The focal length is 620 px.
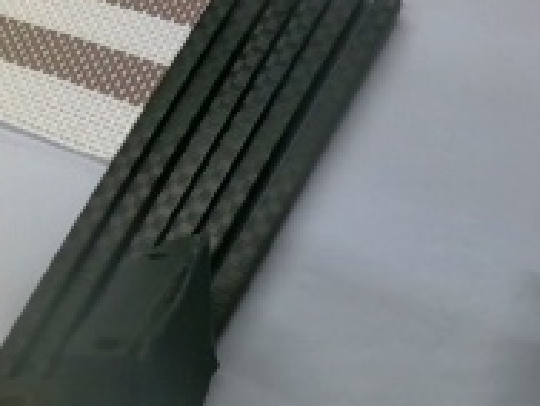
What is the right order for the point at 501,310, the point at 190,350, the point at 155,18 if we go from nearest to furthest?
the point at 190,350, the point at 501,310, the point at 155,18

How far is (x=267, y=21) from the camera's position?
0.136m

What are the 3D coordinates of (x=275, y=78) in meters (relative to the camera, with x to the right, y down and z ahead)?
(0.002, -0.025, 0.130)

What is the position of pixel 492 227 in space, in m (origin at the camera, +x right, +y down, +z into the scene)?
(0.042, 0.005, 0.113)

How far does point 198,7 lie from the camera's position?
0.148m

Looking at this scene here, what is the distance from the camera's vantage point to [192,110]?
131 millimetres

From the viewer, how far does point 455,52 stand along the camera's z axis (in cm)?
13.1

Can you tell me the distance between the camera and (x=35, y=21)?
15.6 centimetres

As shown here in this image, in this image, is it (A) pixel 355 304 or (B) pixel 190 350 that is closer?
(B) pixel 190 350

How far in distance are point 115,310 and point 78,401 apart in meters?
0.015

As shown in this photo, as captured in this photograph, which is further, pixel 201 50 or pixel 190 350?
pixel 201 50

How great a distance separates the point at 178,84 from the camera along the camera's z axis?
134mm

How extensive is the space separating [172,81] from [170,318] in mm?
71

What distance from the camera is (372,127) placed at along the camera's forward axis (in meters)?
0.127

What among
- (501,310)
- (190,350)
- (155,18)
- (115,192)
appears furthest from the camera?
(155,18)

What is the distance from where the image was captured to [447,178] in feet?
0.390

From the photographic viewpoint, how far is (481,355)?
0.104m

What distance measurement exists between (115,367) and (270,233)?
2.19 inches

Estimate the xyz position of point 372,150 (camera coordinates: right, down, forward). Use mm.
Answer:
(21, -11, 125)

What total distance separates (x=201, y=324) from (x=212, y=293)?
26mm

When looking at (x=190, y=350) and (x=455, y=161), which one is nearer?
(x=190, y=350)

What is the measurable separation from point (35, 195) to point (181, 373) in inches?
2.76
